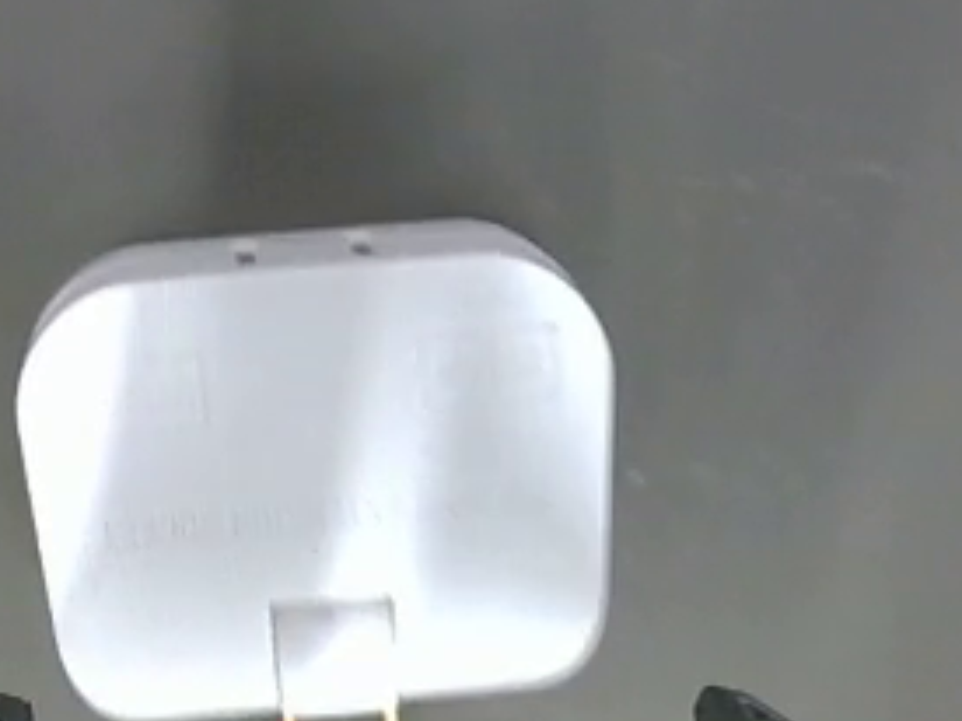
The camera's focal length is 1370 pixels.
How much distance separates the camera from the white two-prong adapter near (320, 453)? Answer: It's 0.150 meters away.
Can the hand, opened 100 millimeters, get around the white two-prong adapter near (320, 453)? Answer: Yes
